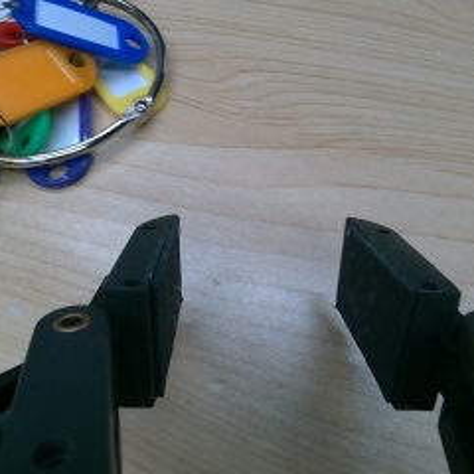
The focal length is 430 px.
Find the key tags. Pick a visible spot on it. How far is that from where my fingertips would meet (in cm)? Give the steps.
Where the fingertips would meet: at (260, 261), depth ≈ 11.2 cm
Key tags: at (20, 83), depth ≈ 13.3 cm
Forward = object depth - fingertip depth = 13.3 - 11.2 = 2.1 cm
Right of the fingertips ≈ -7.3 cm
Down from the fingertips ≈ -5.4 cm
Total distance = √(forward² + right² + down²) = √(2.1² + (-7.3)² + (-5.4)²) = 9.3 cm
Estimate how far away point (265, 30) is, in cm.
17.6
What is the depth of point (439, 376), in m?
0.072
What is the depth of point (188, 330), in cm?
11.4
